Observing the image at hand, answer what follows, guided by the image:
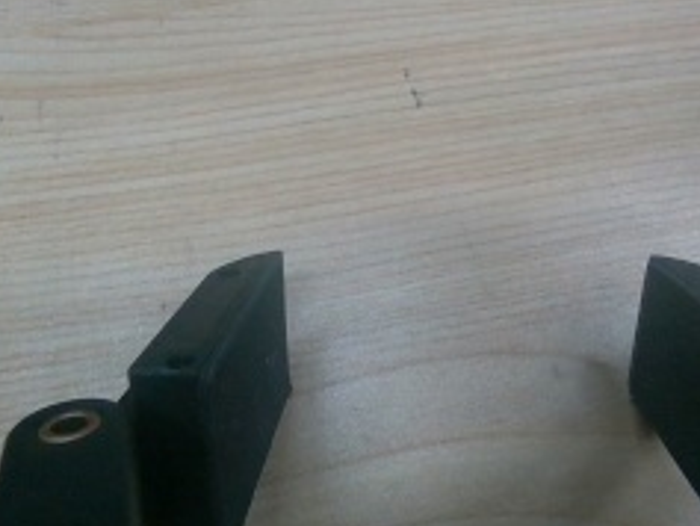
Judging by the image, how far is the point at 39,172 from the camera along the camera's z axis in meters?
0.14

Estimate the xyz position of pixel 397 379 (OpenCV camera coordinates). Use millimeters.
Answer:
(8, 20, 109)

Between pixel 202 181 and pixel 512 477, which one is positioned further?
pixel 202 181

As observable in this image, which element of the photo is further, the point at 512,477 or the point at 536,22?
the point at 536,22

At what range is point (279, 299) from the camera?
0.308ft

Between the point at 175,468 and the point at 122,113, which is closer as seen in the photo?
the point at 175,468

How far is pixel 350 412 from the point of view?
0.11 meters

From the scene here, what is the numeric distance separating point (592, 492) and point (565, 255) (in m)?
0.04

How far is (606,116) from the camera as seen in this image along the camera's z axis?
5.29 inches

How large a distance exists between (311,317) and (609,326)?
5.3 centimetres

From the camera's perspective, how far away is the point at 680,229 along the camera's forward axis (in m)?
0.12

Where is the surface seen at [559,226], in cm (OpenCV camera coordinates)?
(4.1, -0.7, 12.1)

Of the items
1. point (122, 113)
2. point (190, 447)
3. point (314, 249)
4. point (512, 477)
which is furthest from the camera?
point (122, 113)

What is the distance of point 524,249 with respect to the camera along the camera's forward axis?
12.0 cm

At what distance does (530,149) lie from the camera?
0.13 meters

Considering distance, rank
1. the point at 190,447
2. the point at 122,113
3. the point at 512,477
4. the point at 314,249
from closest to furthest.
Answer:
the point at 190,447, the point at 512,477, the point at 314,249, the point at 122,113

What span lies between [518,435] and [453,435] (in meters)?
0.01

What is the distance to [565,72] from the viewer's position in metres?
0.14

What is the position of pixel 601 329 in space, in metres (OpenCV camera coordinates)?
(0.045, 0.012, 0.110)

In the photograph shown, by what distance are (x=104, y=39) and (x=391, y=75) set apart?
67mm

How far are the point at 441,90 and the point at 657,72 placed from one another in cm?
4.9

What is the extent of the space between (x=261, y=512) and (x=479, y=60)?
0.345ft

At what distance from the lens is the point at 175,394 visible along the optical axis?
6.8cm
